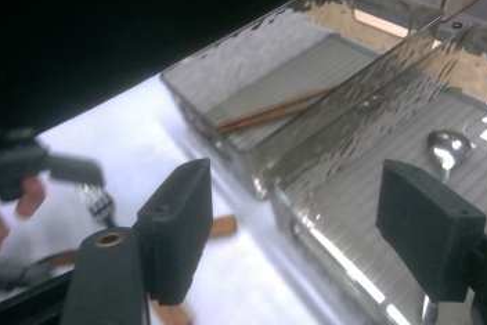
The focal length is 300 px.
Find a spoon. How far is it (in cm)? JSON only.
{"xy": [450, 144], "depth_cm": 28.7}
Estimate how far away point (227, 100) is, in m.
0.38
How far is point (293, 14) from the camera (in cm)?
37.4
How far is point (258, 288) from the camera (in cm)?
23.9
